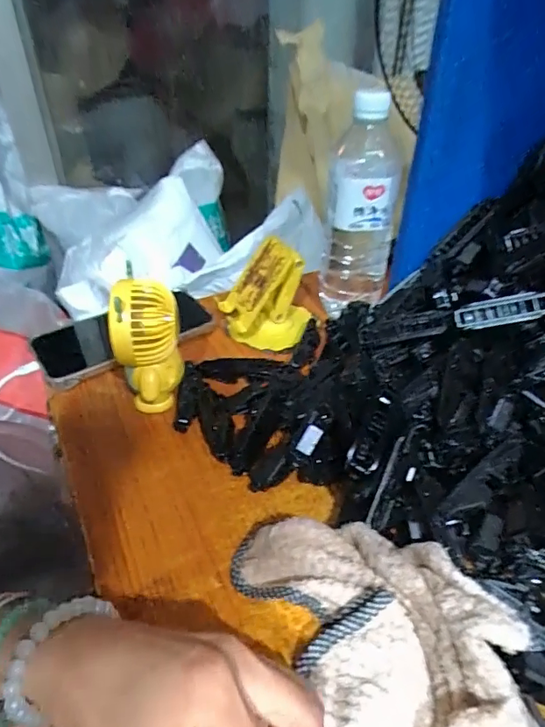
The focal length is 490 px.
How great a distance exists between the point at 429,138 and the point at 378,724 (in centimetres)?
40.9

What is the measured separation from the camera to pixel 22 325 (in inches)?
41.76

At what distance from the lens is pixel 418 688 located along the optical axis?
24.2cm

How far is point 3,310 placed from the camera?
3.438 feet

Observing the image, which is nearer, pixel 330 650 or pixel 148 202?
pixel 330 650

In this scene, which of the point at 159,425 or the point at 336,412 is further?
the point at 159,425

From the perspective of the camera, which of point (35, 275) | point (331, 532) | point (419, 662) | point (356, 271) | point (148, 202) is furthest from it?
point (35, 275)

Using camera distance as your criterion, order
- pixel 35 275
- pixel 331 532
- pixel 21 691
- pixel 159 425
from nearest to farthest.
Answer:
1. pixel 21 691
2. pixel 331 532
3. pixel 159 425
4. pixel 35 275

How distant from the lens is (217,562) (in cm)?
31.0

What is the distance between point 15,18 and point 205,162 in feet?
1.38

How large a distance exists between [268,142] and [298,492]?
1.96m

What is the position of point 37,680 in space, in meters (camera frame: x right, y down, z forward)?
(-0.098, 0.132, 0.205)

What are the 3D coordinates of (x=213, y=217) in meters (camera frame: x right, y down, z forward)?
(-0.127, -0.312, 1.054)

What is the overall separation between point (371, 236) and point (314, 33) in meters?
0.75

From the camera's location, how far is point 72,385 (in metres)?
0.43

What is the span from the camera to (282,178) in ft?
4.10

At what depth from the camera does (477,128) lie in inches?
16.76

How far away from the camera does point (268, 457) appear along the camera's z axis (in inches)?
14.53

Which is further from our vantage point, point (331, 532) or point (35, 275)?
point (35, 275)

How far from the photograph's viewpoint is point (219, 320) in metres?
0.51

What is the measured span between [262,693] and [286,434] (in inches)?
7.36

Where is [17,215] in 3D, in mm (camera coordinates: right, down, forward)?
(-533, -309, 1032)

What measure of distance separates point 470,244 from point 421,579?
300mm
